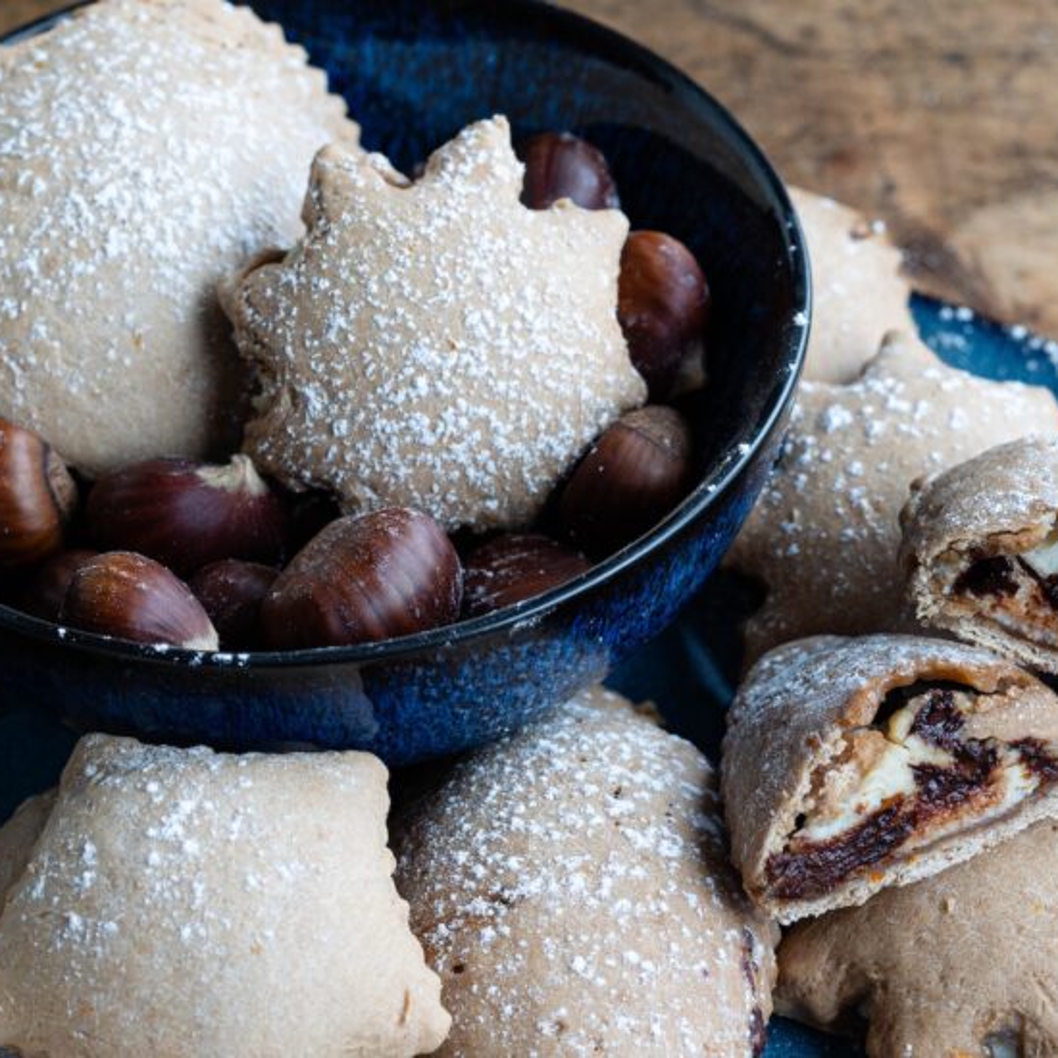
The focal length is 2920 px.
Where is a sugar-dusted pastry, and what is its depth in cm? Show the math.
Position in the image: (435, 335)
Edges: (254, 395), (620, 266)
Span in the image = sqrt((620 - 254)^2 + (395 - 266)^2) = 388 px
Physical span ≈ 6.0 cm
Distance = focal length * physical span / span in the image = 2920 * 6.0 / 388 = 45.2 cm
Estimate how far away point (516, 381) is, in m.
0.453
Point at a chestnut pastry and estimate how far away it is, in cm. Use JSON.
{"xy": [887, 766], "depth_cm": 44.3}
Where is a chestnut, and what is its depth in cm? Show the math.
Position in the image: (364, 583)
Edges: (262, 618), (451, 553)
Span in the image = sqrt((451 - 262)^2 + (618 - 553)^2) = 200 px
Physical span ≈ 3.0 cm
Distance = focal length * physical span / span in the image = 2920 * 3.0 / 200 = 43.8 cm
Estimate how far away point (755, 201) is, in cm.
48.3
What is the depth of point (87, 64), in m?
0.471
